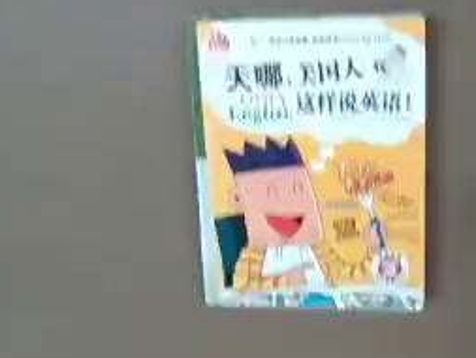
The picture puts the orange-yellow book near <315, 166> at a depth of fifty-nine centimetres.
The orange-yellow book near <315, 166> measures nineteen centimetres across.
